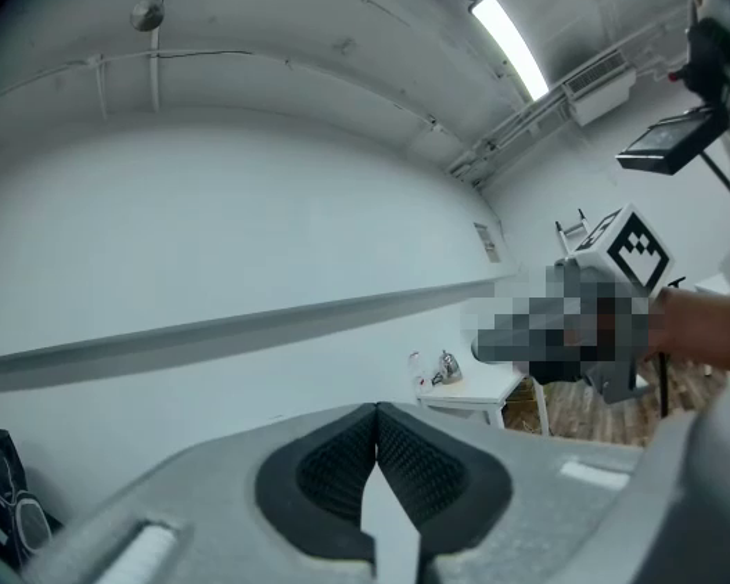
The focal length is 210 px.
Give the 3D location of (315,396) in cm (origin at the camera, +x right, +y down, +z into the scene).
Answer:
(-26.8, 54.9, 101.3)

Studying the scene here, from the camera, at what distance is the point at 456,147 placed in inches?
87.35

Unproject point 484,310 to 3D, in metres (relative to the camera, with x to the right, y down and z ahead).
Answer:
(1.315, 0.196, 2.099)

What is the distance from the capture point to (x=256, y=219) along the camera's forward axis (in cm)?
102.2

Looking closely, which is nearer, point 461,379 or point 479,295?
point 461,379

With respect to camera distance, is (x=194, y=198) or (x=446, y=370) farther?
(x=446, y=370)

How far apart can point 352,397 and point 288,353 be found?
0.439 metres

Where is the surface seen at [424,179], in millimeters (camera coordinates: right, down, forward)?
(643, -1257, 2118)

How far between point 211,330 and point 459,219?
2.478 meters

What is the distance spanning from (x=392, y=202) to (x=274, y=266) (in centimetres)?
111.4

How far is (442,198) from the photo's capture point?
2176 mm

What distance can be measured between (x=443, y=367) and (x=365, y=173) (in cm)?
164.0

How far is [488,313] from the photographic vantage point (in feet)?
6.950

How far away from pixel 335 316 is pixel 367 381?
43.6 cm

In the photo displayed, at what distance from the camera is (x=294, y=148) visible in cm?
131.6

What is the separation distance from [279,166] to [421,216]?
1.228 meters

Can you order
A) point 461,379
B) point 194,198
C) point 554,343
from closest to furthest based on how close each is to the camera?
1. point 554,343
2. point 194,198
3. point 461,379

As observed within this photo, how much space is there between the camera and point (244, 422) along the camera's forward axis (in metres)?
0.804

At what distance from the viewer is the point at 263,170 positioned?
3.724 ft

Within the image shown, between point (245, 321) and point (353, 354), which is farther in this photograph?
point (353, 354)

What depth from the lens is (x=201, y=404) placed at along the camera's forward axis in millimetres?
740

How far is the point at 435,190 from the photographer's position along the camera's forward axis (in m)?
2.160

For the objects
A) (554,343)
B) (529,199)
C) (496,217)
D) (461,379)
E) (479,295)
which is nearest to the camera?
(554,343)
